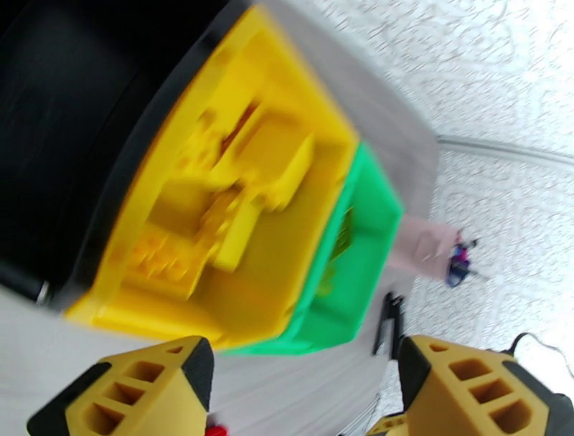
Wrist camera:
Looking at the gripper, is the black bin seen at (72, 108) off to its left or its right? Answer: Left
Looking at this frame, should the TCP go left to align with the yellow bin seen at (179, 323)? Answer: Yes
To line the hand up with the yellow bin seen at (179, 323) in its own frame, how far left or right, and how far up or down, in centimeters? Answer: Left 7.3 centimetres, then down 5.0 centimetres
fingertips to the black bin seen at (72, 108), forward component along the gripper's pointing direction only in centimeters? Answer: Roughly 7.7 centimetres
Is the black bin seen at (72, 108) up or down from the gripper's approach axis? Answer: Up
